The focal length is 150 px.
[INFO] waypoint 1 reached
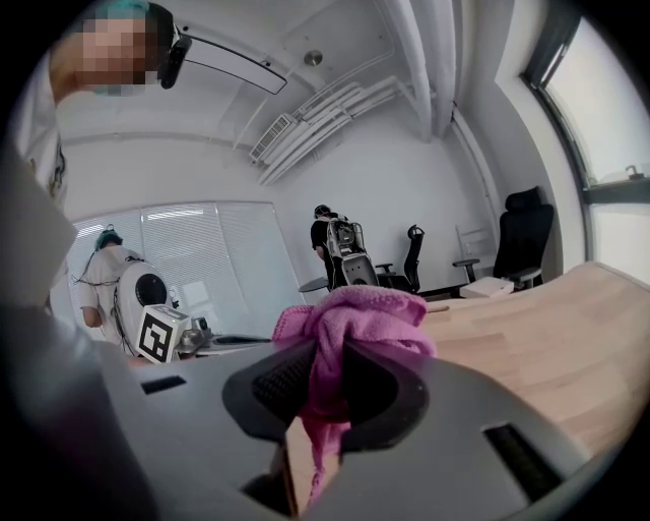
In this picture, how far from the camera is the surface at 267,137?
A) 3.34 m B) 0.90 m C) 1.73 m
C)
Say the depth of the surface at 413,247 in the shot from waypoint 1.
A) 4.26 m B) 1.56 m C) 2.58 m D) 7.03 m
B)
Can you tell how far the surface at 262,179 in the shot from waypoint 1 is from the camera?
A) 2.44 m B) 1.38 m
A)
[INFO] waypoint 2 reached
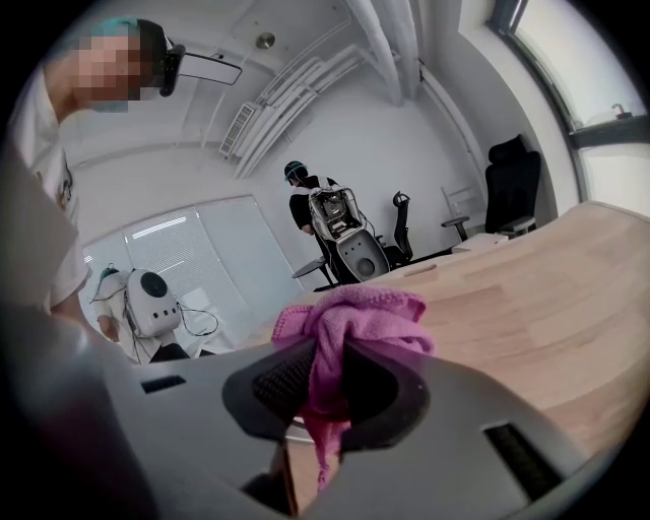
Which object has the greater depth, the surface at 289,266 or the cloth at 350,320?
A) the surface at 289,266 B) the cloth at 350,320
A)
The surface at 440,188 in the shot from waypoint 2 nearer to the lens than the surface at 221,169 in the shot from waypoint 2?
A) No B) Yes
B)
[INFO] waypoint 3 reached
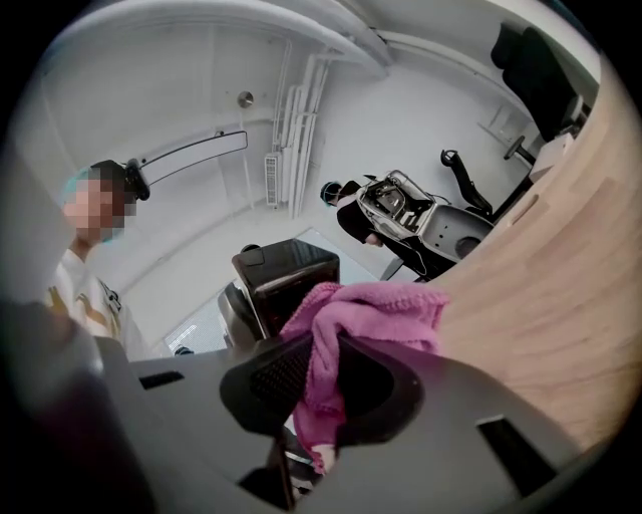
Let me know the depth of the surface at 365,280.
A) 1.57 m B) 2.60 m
B)
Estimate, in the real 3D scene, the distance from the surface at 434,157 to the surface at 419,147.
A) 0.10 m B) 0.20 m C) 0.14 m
B)
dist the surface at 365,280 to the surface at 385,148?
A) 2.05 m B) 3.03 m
A)
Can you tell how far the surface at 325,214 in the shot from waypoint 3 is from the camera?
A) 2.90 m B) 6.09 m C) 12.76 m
A)
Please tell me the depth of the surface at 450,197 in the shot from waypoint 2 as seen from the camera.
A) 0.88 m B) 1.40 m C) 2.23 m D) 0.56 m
B)
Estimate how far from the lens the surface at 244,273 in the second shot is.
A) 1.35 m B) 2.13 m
B)
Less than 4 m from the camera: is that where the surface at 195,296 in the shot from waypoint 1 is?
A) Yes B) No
A)
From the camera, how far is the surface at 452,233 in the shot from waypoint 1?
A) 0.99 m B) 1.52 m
B)
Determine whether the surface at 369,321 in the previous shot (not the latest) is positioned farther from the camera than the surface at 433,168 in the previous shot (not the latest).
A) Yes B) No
B)
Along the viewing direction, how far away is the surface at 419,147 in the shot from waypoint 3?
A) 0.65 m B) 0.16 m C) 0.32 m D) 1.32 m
D)
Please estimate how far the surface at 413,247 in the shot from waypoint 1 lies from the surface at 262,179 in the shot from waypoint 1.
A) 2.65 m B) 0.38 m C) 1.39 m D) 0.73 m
A)
